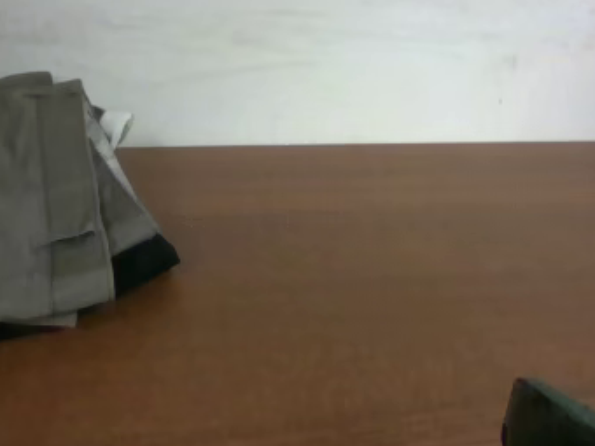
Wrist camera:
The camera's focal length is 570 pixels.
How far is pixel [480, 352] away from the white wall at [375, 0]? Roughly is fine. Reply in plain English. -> I get 15 in.
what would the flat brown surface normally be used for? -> putting things on
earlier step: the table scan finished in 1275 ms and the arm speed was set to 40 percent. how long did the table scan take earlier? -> the table scan took 1275 ms.
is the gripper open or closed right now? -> i can't tell, because only a dark bit that might be part of it shows at the bottom right corner.
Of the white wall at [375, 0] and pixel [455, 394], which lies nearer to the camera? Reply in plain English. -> Pixel [455, 394], by the look of it.
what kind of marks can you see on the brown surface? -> it has faint streaks running across it, a bit like wood grain.
